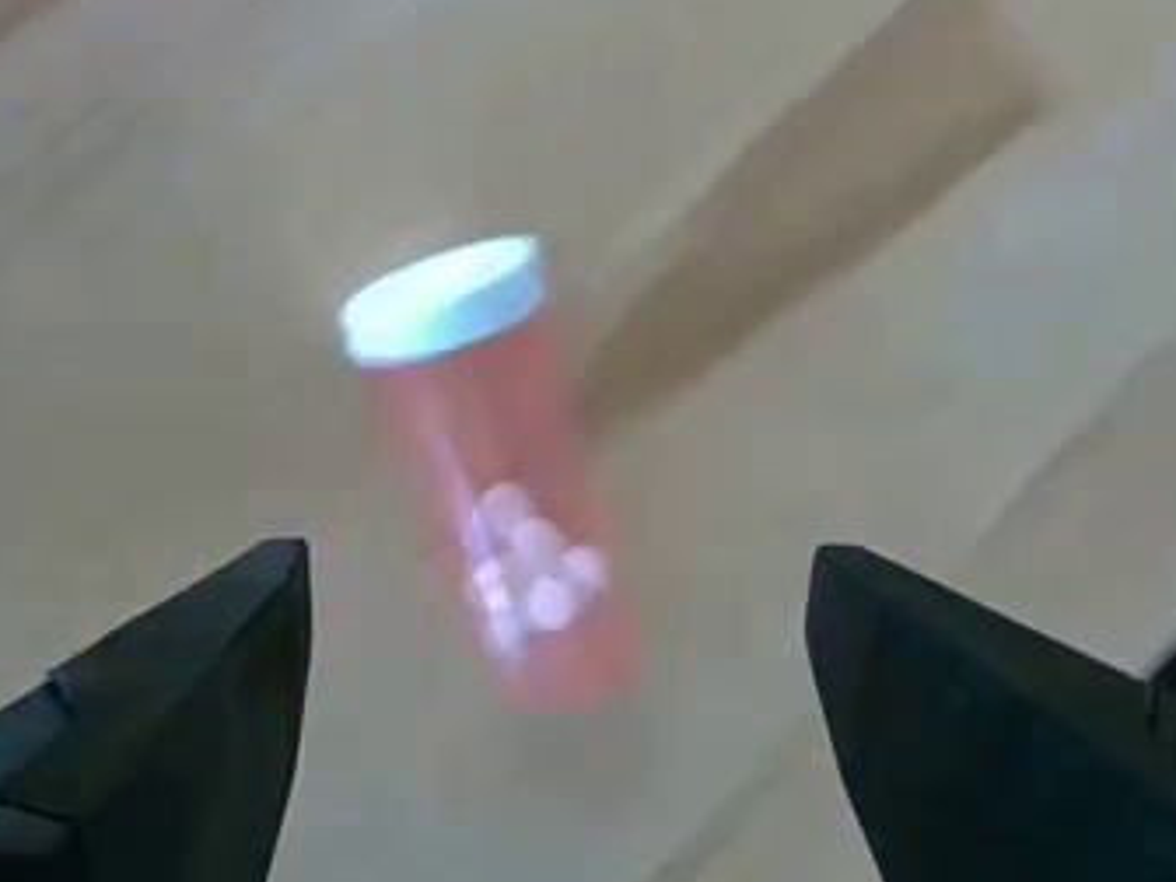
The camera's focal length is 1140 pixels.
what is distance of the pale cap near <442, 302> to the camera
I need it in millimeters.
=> 168 mm
